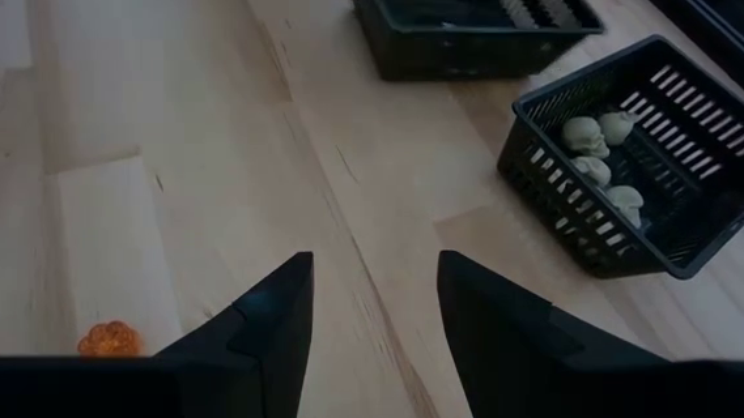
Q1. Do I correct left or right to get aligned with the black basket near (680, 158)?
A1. right

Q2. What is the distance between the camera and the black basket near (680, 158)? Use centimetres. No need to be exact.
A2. 29

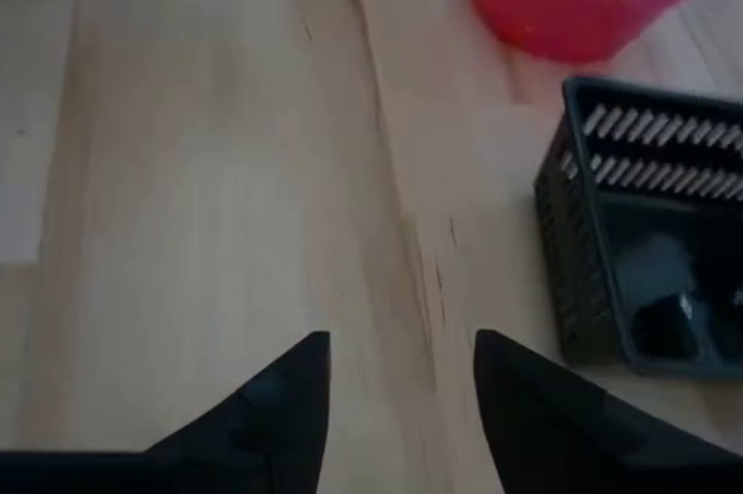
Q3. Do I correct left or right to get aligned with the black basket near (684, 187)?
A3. right

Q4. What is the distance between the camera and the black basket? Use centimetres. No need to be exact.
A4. 23

